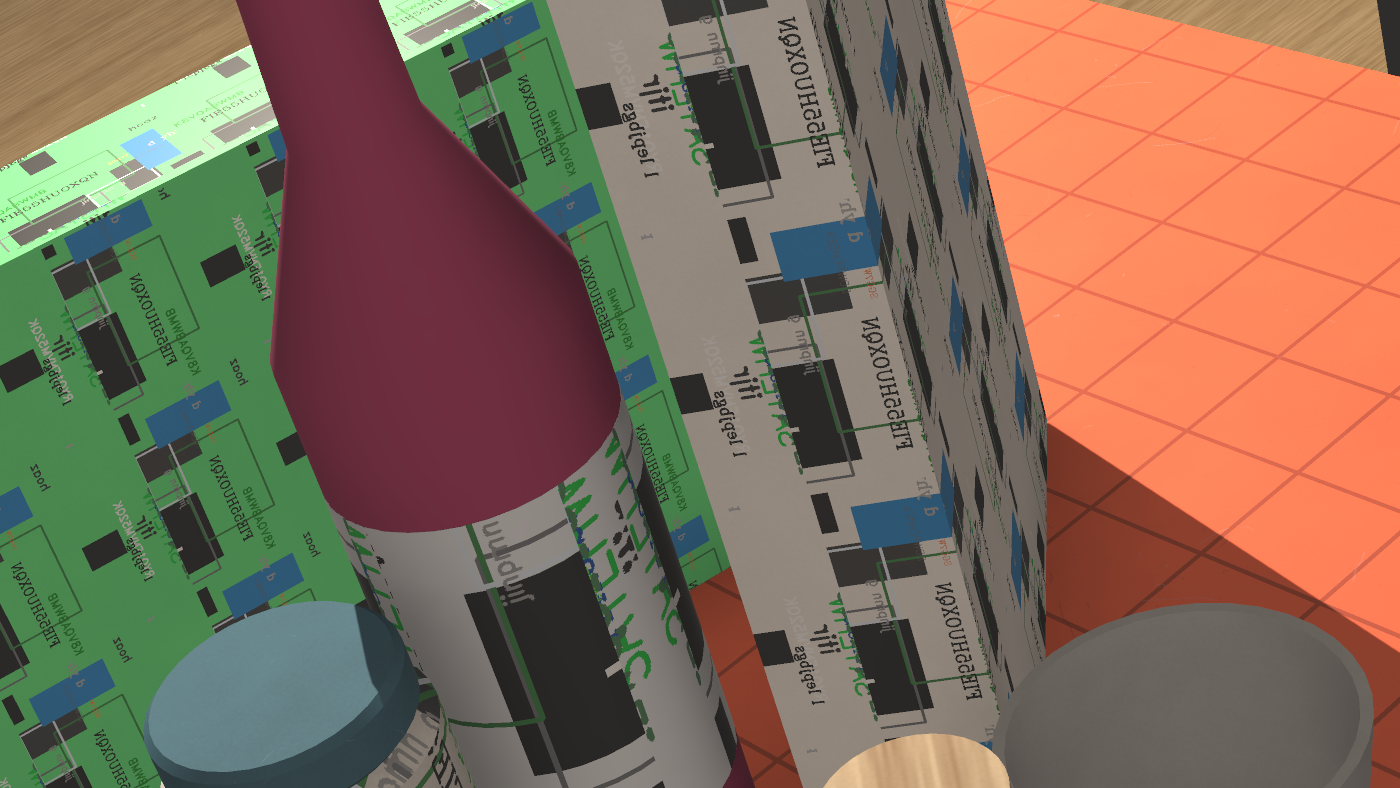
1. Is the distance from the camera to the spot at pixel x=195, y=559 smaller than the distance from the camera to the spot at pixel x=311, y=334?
No.
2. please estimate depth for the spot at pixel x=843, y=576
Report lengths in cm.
70.1
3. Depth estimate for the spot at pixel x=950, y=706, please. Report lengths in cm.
72.1
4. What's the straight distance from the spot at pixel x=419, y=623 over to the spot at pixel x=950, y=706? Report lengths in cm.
13.2
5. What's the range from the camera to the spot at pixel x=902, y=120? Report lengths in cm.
72.0
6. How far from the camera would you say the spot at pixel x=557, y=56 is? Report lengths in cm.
79.7
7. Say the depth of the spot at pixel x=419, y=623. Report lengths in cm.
70.0
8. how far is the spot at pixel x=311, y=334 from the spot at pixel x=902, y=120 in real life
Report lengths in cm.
15.7
